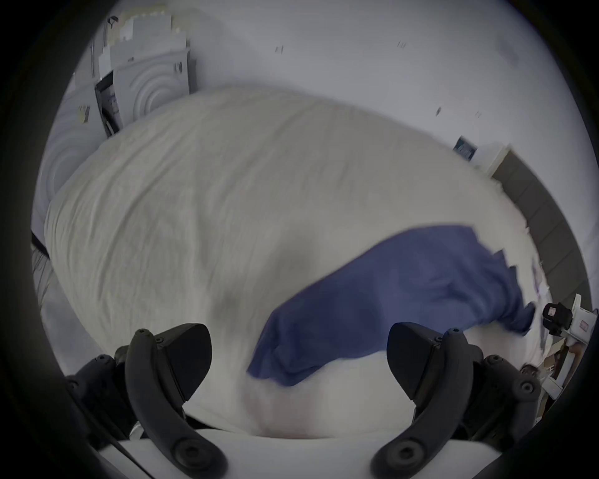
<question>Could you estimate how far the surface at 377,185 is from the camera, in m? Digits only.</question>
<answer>0.283</answer>
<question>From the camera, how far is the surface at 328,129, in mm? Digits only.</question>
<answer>391</answer>
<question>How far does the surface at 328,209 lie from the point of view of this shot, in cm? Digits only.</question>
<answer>23.5</answer>
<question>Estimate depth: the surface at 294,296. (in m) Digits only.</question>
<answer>0.167</answer>
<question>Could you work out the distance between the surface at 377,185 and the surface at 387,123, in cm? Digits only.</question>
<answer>57.0</answer>
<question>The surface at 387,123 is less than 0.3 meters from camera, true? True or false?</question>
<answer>false</answer>
